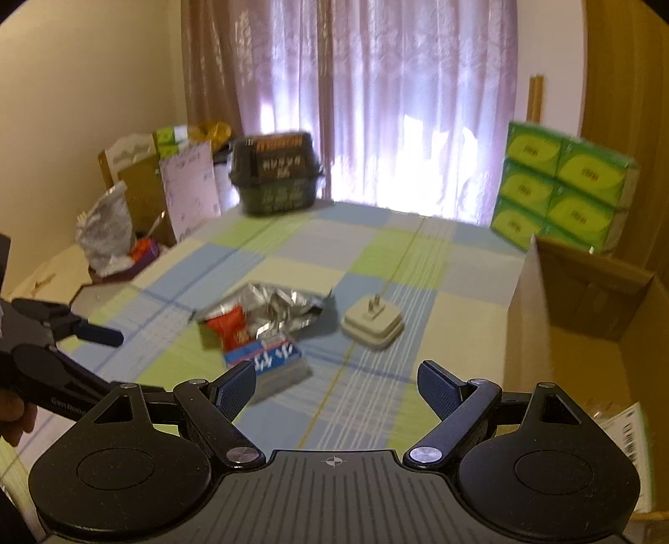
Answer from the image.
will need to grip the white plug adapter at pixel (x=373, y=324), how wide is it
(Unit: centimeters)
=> Roughly 6.7 cm
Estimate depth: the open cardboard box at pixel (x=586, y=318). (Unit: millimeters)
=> Roughly 335 mm
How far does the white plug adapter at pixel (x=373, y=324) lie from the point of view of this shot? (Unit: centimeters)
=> Roughly 35.7 cm
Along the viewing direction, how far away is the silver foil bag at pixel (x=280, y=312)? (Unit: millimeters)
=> Roughly 376 mm
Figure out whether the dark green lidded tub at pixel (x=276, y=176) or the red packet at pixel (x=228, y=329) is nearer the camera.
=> The red packet
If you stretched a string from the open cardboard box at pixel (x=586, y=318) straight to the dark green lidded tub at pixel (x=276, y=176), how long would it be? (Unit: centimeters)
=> Roughly 60.4 cm
